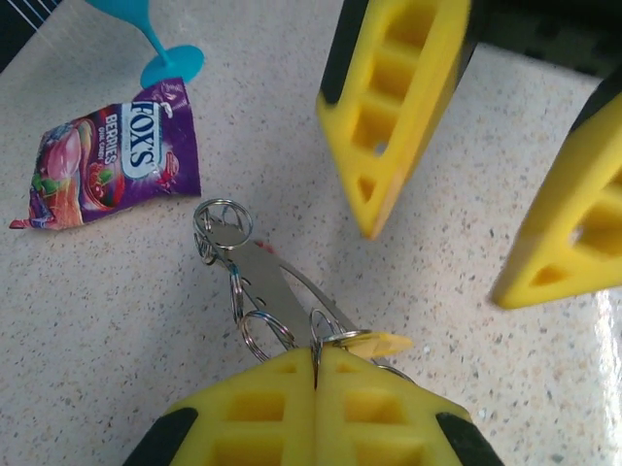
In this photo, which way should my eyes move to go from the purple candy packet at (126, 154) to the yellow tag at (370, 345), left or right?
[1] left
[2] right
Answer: 2
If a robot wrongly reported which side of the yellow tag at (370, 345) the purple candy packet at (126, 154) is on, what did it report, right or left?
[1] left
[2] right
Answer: 2
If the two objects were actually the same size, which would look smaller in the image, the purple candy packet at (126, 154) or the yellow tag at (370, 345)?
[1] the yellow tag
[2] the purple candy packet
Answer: 2
